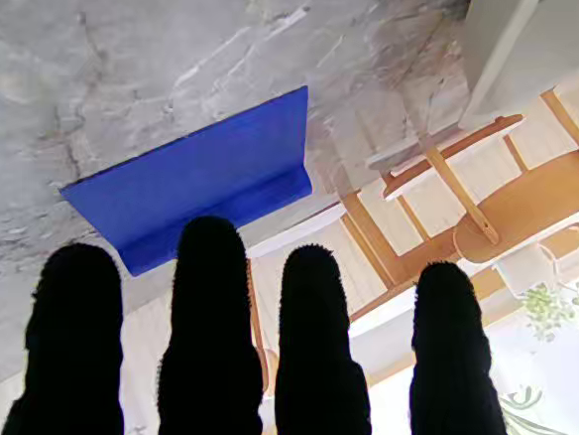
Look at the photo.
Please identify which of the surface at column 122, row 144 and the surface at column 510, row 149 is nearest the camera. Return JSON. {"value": "surface at column 122, row 144"}
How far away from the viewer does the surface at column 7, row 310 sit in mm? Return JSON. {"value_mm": 353}
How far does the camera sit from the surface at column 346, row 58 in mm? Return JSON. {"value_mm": 233}
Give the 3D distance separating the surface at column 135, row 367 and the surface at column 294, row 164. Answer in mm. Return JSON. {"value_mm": 345}
